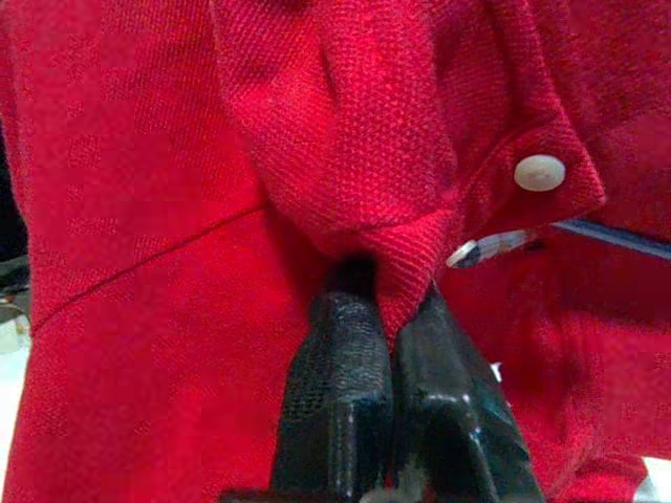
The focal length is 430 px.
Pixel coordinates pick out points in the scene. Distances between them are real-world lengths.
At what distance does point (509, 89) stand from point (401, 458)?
6.6 centimetres

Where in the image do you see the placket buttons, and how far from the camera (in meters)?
(538, 171), 0.083 meters

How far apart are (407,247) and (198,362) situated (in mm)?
67

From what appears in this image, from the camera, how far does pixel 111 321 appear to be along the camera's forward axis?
101 millimetres

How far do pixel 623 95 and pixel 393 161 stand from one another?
4.7 cm

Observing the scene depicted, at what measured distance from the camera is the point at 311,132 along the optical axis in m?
0.07

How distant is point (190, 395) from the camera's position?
10.7 cm

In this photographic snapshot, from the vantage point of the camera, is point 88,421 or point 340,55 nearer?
point 340,55

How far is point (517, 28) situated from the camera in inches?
2.83

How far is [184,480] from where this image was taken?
107 millimetres

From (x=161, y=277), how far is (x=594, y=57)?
100 millimetres

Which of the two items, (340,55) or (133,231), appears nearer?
(340,55)

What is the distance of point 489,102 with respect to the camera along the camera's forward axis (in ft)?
0.26

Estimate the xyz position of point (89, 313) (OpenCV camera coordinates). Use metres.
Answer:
(-0.060, 0.015, 0.101)

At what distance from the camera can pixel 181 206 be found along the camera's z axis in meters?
0.10

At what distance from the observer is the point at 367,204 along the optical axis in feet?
0.21

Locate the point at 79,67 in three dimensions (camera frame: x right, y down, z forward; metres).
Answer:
(-0.061, -0.043, 0.099)
